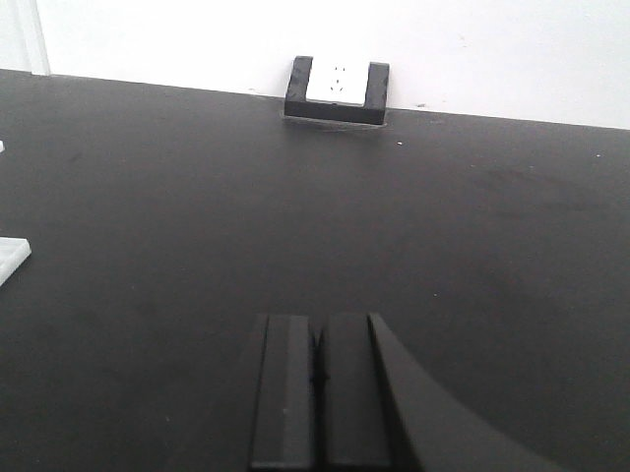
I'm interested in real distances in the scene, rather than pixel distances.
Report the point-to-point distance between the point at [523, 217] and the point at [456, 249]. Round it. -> 10 cm
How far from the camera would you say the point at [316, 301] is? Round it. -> 36 cm
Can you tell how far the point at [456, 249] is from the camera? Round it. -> 43 cm
